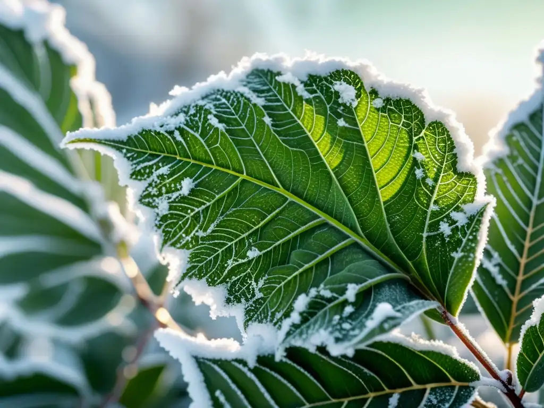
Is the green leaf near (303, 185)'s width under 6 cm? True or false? True.
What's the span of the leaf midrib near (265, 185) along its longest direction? 6.8 cm.
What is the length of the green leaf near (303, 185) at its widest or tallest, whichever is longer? 7.9 cm.
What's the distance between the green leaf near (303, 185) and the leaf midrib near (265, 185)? 0.7 cm.
